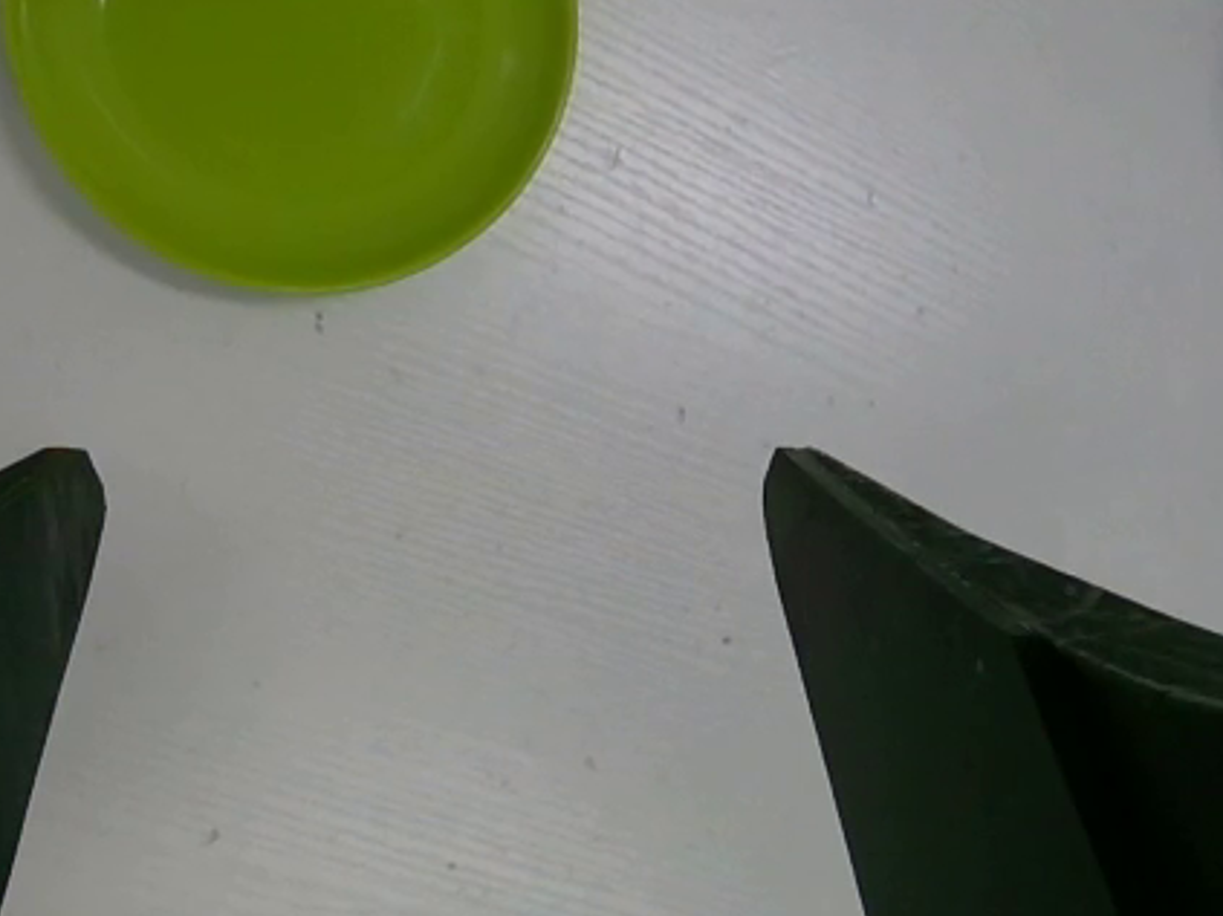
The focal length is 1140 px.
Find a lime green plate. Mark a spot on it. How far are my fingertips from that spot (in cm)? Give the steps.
Where the fingertips would meet: pixel (426, 472), depth ≈ 14.9 cm
Lime green plate: pixel (293, 13), depth ≈ 30.3 cm
Ahead = object depth - fingertip depth = 30.3 - 14.9 = 15.4 cm
Right of the fingertips ≈ -4.2 cm
Down from the fingertips ≈ -10.6 cm
Straight-line distance = √(ahead² + right² + down²) = √(15.4² + (-4.2)² + (-10.6)²) = 19.2 cm
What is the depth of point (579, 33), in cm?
32.7
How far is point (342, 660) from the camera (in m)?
0.320
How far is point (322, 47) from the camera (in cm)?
30.5
